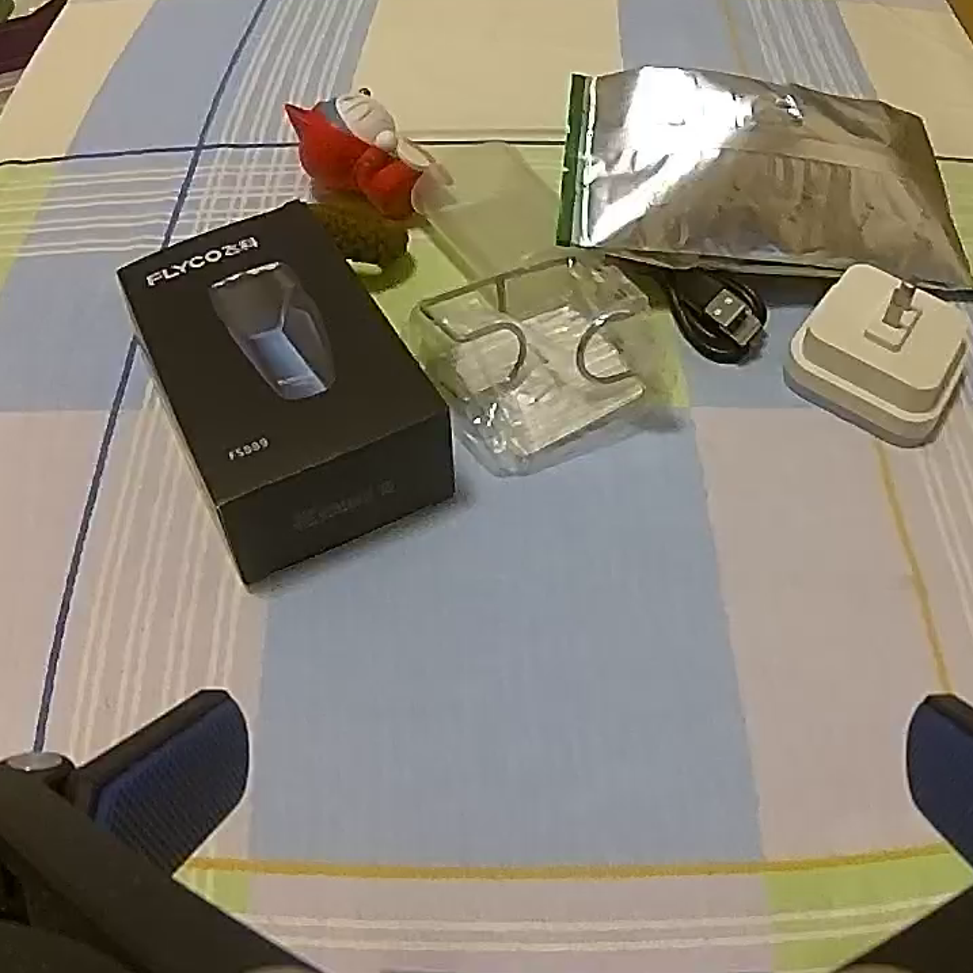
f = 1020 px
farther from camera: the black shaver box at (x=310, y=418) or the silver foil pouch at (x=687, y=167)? Probably the silver foil pouch.
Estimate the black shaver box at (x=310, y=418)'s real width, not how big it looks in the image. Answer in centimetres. About 7.9 centimetres, judging by the image.
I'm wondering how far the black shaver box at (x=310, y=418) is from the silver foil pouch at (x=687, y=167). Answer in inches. Around 7.1 inches.
